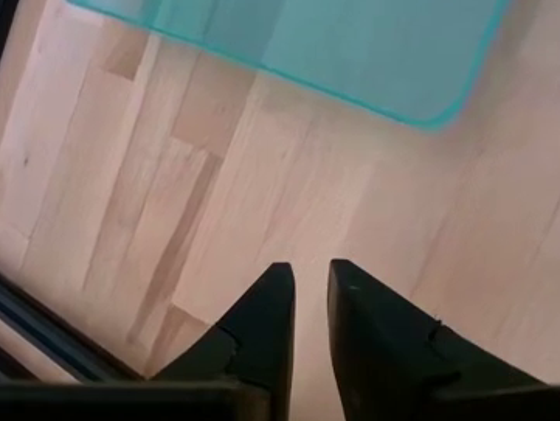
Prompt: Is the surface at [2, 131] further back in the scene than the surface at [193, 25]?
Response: yes

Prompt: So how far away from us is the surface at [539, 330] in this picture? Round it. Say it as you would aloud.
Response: twenty-six centimetres

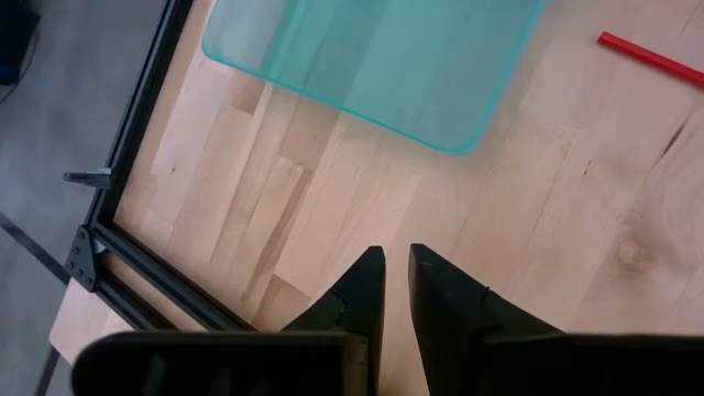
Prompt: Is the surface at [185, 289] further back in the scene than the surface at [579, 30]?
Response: yes

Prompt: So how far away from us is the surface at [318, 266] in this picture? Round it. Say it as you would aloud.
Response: thirty-three centimetres

